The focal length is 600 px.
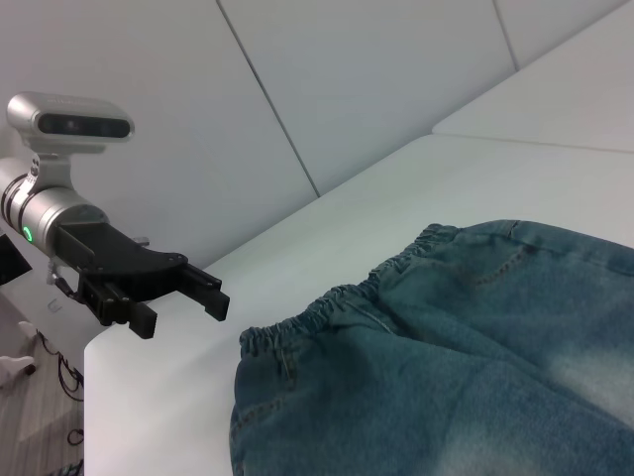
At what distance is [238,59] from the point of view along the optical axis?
0.812 meters

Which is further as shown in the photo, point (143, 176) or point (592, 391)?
point (143, 176)

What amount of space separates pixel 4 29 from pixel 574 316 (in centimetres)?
69.8

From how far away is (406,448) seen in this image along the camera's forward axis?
37.1cm

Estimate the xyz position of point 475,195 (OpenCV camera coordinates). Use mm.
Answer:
(167, -48, 661)

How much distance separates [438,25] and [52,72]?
1.755 feet

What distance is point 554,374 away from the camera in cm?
37.6

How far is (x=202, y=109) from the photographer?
2.667 feet

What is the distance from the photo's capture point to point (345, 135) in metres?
0.892

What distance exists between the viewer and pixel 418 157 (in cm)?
84.6

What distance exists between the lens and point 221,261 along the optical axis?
86.2 centimetres

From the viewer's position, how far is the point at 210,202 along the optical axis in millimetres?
852

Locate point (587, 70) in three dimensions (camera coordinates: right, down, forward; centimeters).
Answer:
(35.5, -22.6, 81.4)

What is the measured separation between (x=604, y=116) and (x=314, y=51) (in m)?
0.388

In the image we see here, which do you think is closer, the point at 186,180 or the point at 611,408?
the point at 611,408

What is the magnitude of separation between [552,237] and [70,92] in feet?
1.957

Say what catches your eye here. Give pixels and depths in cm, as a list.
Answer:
- waist (337, 310): 52.7 cm

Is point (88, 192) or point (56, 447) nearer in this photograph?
point (88, 192)
